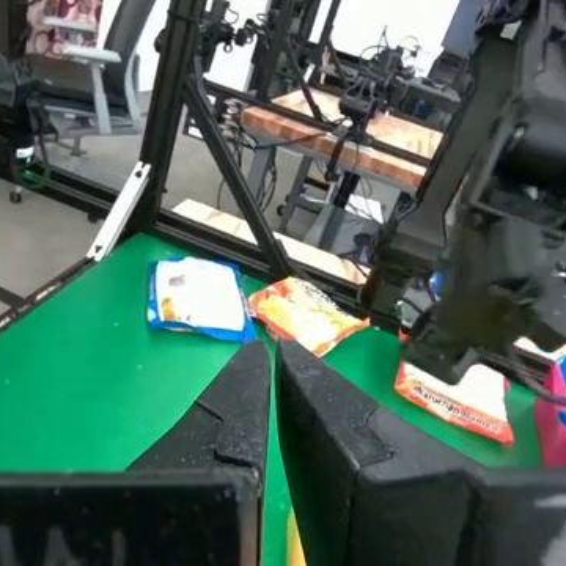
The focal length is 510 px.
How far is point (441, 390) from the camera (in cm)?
56.5
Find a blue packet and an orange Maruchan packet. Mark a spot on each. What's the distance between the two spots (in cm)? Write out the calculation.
Blue packet: pixel (195, 288), depth ≈ 61.1 cm
Orange Maruchan packet: pixel (296, 312), depth ≈ 61.4 cm
Offset across the image ≈ 12.4 cm
Depth offset = 61.4 − 61.1 = 0.3 cm
Straight-line distance = √(offset across the image² + depth offset²) = √(12.4² + 0.3²) = 12.4 cm
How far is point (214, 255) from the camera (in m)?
0.73
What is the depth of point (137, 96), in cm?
247.1
